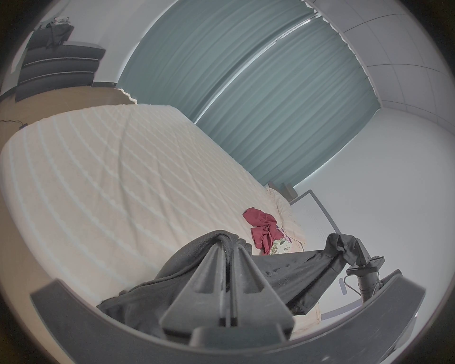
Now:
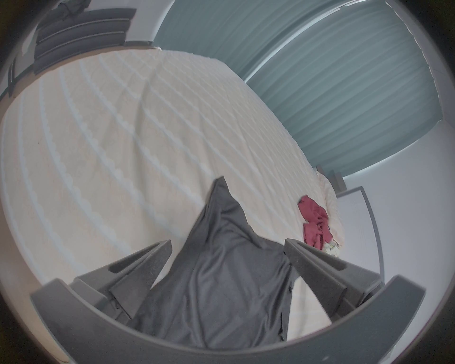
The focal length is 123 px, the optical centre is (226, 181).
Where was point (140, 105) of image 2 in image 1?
[118, 159]
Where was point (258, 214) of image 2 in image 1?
[203, 222]
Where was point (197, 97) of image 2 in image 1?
[154, 148]
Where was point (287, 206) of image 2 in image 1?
[231, 216]
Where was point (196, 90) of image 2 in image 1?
[153, 141]
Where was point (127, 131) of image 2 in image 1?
[113, 177]
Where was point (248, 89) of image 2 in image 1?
[197, 131]
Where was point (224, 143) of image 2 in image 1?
[174, 179]
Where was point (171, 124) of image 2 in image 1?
[139, 171]
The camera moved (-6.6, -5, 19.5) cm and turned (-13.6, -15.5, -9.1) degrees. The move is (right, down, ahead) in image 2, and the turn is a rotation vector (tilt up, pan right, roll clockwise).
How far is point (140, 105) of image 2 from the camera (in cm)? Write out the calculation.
Same point in image 1: (118, 159)
Lens distortion: too large to triangulate
Estimated depth ≈ 23.3 cm
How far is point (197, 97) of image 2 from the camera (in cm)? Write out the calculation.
Same point in image 1: (154, 148)
Lens distortion: too large to triangulate
Estimated depth ≈ 38.5 cm
